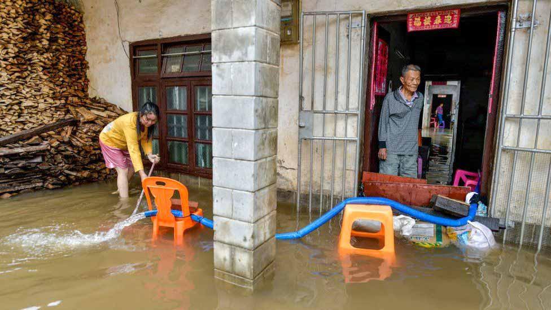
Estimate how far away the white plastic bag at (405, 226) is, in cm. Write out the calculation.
Opposite edges: (393, 223), (415, 223)
Actual size ≈ 27.2 cm
Size in pixels = 415 - 393 = 22 px
Focal length ≈ 340 px
Distance = focal length · actual size / size in pixels = 340 · 27.2 / 22 = 420.4 cm
